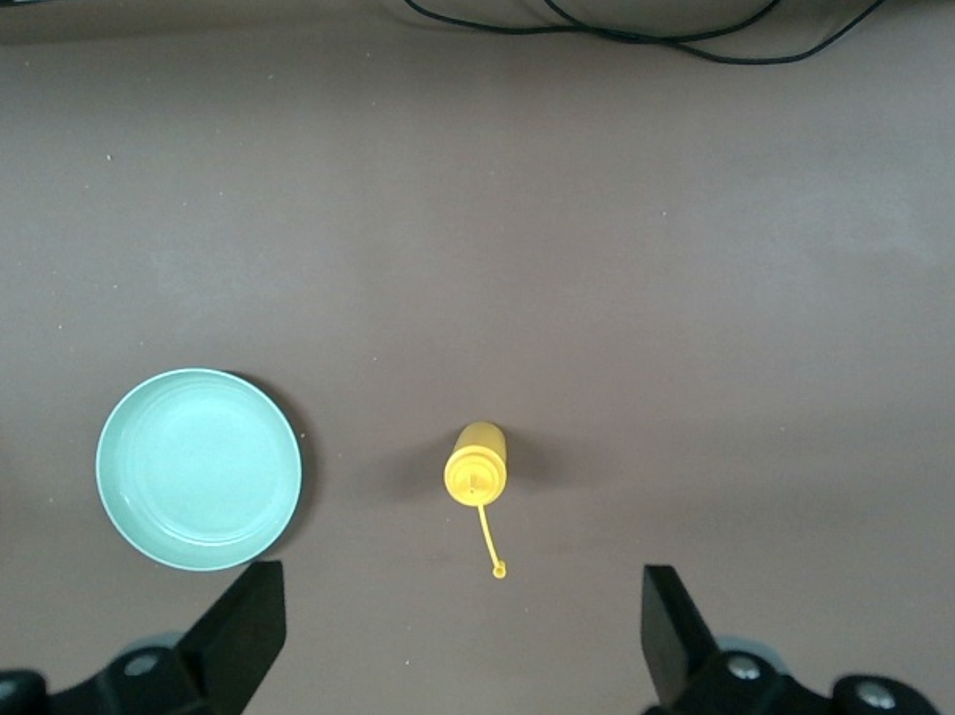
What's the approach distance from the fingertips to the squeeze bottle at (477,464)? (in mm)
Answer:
About 291 mm along the axis.
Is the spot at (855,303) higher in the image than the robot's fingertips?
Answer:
Yes.
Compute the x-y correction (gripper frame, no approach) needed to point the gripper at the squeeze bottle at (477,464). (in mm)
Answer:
You'd move 10 mm left and 56 mm down.
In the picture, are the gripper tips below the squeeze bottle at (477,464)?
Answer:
Yes.
